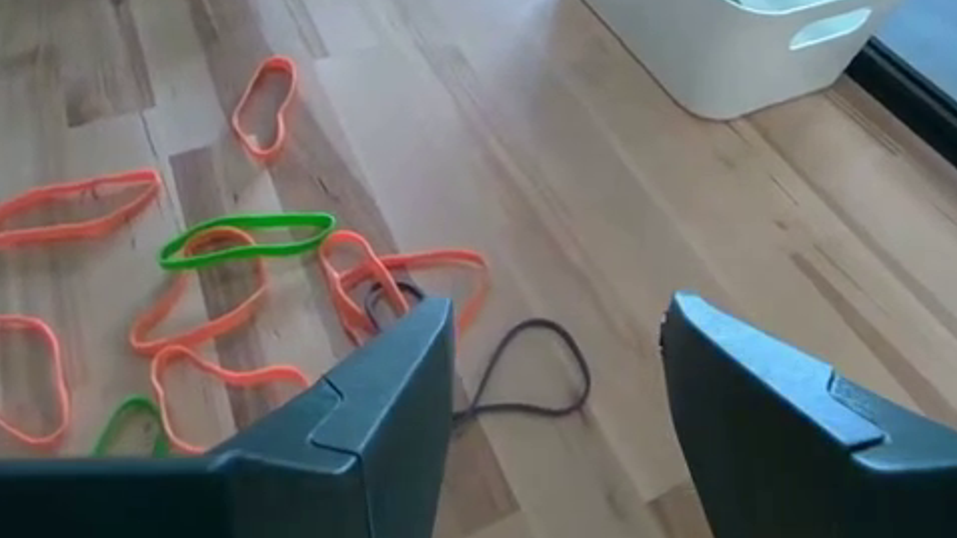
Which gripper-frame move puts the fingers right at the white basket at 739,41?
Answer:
right 11.0 cm, up 2.0 cm, forward 24.6 cm
